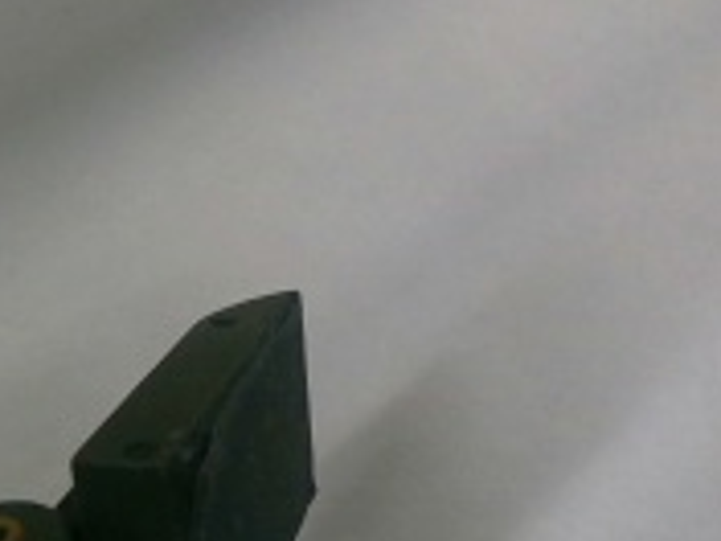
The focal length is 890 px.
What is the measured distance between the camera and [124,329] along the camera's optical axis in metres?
0.14

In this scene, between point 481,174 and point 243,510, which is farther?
point 481,174

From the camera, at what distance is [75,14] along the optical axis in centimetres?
16.7

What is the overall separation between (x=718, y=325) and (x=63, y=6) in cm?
12.8

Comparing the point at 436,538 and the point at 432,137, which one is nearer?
the point at 436,538

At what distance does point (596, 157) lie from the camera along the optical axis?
0.16m

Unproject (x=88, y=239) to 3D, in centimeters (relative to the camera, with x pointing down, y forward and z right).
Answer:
(-0.4, 15.0, -4.2)

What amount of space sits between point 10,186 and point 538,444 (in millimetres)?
94

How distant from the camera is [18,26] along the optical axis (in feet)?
0.54

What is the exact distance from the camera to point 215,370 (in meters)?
0.08

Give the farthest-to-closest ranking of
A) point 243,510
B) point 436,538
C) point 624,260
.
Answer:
point 624,260 → point 436,538 → point 243,510

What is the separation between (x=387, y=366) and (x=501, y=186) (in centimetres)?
4.0

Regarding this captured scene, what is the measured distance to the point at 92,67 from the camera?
0.535ft

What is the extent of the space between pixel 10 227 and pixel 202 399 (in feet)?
0.28

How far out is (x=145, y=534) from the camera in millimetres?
70

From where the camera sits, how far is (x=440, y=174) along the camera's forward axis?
0.525 ft

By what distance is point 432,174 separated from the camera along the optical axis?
16.0 centimetres

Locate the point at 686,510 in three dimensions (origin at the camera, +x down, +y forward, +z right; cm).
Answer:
(3.9, 13.7, 5.3)

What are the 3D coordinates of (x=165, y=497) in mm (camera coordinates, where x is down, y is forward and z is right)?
(17, 69, -14)

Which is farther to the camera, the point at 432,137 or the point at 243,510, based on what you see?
the point at 432,137

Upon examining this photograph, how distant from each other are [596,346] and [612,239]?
2.1 centimetres

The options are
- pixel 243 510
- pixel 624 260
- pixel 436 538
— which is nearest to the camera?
pixel 243 510
